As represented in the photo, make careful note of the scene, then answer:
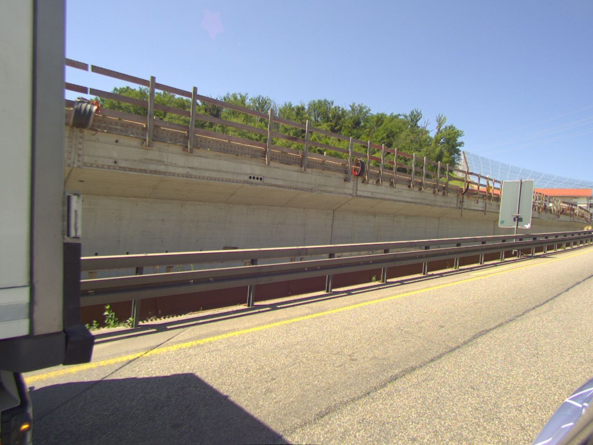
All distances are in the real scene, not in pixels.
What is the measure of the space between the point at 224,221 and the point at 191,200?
132cm

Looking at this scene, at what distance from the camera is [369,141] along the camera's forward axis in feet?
49.6

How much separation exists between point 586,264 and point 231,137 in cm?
1273

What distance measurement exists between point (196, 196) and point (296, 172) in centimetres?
351

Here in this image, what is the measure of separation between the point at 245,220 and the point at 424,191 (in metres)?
10.5

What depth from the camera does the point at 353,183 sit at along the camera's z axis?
48.5 feet

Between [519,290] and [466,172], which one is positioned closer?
[519,290]

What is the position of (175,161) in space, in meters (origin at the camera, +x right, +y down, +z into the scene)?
(-3.19, -1.54, 9.54)

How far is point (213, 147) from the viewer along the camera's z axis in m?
10.3

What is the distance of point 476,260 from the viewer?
1449cm

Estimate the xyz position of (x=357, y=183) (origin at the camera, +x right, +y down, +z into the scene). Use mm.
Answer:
(2481, -1523, 14996)

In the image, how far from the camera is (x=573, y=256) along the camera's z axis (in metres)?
15.9

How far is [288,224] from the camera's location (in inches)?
545

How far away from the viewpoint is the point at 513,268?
1168cm

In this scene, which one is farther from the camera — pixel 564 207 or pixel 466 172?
pixel 564 207

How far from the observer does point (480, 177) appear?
77.3ft

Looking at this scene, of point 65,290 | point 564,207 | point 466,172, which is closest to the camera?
point 65,290

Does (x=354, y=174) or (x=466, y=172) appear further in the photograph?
(x=466, y=172)

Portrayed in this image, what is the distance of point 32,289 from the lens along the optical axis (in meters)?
8.30

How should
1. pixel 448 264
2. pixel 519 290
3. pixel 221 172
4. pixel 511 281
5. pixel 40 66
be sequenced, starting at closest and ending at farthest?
pixel 40 66 → pixel 519 290 → pixel 511 281 → pixel 221 172 → pixel 448 264

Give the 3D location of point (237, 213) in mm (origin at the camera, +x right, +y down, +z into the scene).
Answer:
(-1979, -286, 12183)

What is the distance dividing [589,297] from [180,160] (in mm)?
9557

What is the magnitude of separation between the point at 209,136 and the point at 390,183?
30.4 ft
